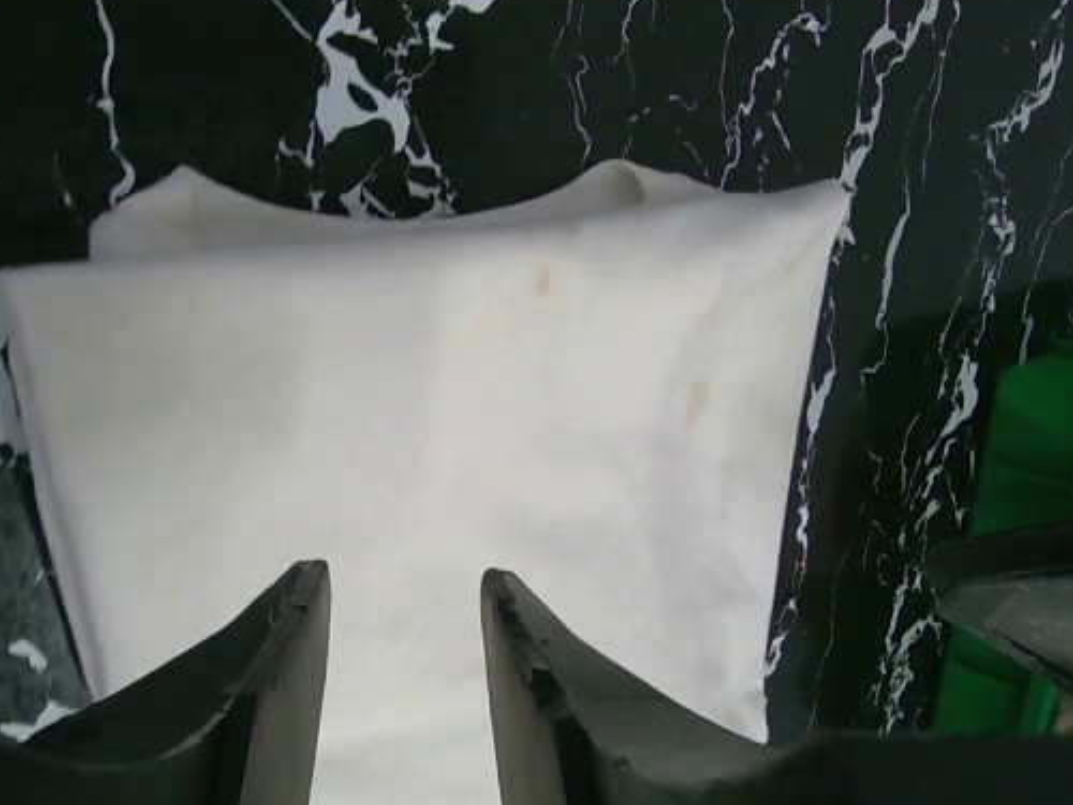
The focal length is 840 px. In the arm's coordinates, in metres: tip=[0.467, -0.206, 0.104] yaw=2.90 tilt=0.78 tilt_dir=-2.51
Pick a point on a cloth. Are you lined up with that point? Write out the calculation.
Cloth: at (548, 387)
Spot straight below the gripper: (253, 481)
Offset right in the picture ≈ 0.085 m
Offset up in the picture ≈ 0.017 m
Picture right, in the arm's axes = (cos(yaw), sin(yaw)) = (cos(2.90), sin(2.90)) = (-0.971, 0.239)
Picture up, in the arm's axes = (-sin(yaw), cos(yaw)) = (-0.239, -0.971)
Move = offset right × picture right + offset up × picture up = 0.085 × (-0.971, 0.239) + 0.017 × (-0.239, -0.971) = (-0.087, 0.004) m
Goal = tip + move = (0.467, -0.206) + (-0.087, 0.004) = (0.380, -0.202) m
Length of the move = √((-0.087)² + 0.004²) = 0.087 m
Lined up (within 0.02 m)? 0.087 ≥ 0.02, so no
